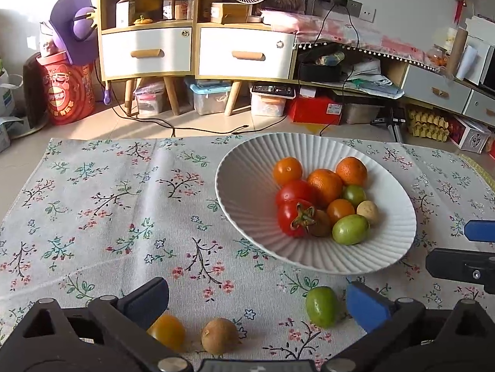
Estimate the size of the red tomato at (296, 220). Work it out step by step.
Actual size ≈ 3.2 cm
Endpoints: (296, 199), (296, 237)
Size in the image = 237 - 199 = 38 px
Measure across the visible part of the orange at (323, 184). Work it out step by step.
Actual size ≈ 3.7 cm
Endpoints: (313, 171), (336, 199)
Size in the image = sqrt((336 - 313)^2 + (199 - 171)^2) = 36 px
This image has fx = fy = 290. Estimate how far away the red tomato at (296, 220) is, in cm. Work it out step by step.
Depth = focal length * actual size / size in the image = 290 * 3.2 / 38 = 24.4 cm
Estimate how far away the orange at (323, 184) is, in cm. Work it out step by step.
Depth = focal length * actual size / size in the image = 290 * 3.7 / 36 = 29.8 cm
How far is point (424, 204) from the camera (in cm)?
33.8
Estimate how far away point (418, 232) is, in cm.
30.1
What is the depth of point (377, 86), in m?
1.042
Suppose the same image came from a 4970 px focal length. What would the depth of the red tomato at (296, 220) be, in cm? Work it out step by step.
Depth = focal length * actual size / size in the image = 4970 * 3.2 / 38 = 418.5 cm
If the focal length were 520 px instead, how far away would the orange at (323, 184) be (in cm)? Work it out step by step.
Depth = focal length * actual size / size in the image = 520 * 3.7 / 36 = 53.4 cm
